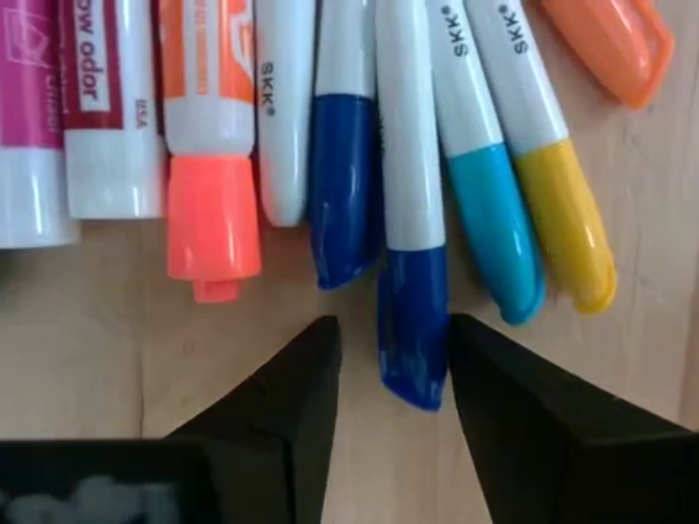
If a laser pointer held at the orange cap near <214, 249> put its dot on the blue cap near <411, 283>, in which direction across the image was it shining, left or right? right
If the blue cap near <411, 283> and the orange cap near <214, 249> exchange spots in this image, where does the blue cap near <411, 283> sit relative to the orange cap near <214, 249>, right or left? left
